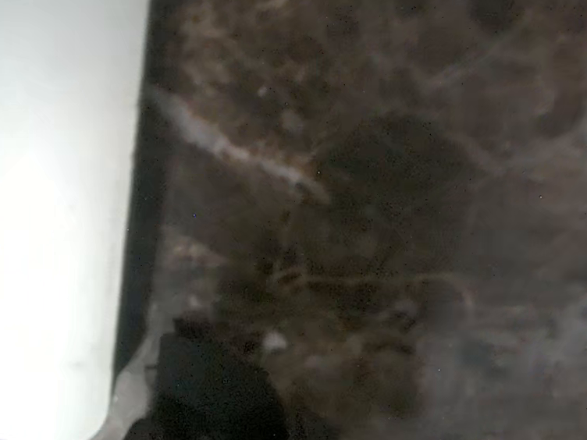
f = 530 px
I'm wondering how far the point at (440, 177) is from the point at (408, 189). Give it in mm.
Roughly 5 mm.
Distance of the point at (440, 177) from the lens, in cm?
Roughly 8.6 cm.
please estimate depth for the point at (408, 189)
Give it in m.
Roughly 0.087 m.
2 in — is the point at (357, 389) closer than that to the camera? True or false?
False.
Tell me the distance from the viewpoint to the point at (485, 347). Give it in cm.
Roughly 9.8 cm.
